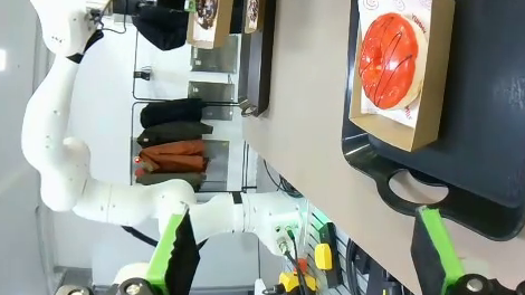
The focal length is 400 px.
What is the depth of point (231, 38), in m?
4.59
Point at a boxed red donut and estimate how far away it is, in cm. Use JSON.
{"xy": [407, 17], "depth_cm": 35.6}
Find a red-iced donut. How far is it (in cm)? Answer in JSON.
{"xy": [394, 48], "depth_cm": 36.7}
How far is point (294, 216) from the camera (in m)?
1.09
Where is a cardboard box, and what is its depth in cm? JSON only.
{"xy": [401, 136], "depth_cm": 36.2}
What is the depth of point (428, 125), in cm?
34.5
